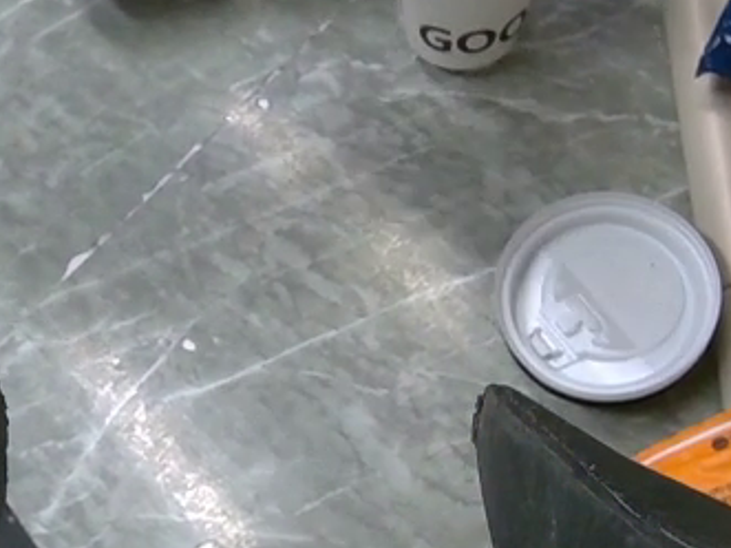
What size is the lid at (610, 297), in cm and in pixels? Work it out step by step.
Actual size ≈ 9.2 cm
Edge pixels: (498, 297), (721, 297)
Size in pixels = 721 − 498 = 223 px
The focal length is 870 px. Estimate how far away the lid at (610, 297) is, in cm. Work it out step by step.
Distance = focal length × actual size ÷ size in pixels = 870 × 9.2 ÷ 223 = 35.9 cm
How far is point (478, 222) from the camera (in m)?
0.440
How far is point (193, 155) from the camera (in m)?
0.496
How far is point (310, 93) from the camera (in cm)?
48.4
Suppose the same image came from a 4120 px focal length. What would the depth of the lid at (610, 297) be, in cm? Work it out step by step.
Distance = focal length × actual size ÷ size in pixels = 4120 × 9.2 ÷ 223 = 170.0 cm
